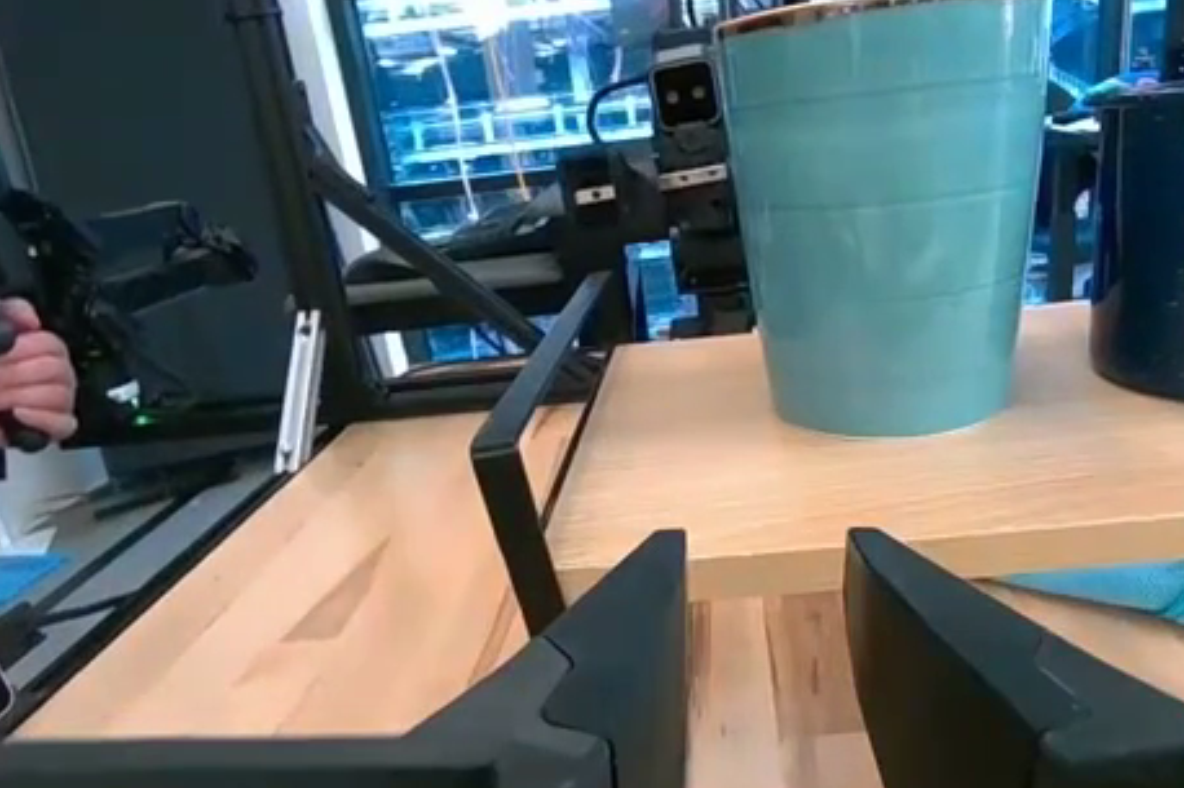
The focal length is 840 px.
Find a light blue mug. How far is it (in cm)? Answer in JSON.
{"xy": [882, 86], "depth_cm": 20.5}
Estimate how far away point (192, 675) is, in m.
0.420
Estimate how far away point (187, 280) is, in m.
0.904
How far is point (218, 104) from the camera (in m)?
2.974
